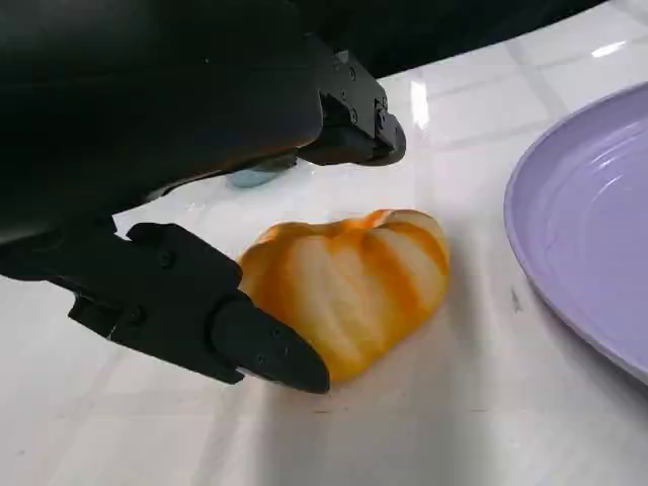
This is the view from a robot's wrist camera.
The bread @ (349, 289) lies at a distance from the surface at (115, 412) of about 0.142 metres.
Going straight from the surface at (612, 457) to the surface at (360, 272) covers 0.095 metres.
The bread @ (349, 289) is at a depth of 0.148 metres.
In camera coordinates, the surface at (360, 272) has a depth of 0.152 metres.
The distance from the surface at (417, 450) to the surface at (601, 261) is 0.101 metres.
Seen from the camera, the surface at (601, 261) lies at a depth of 0.154 metres.
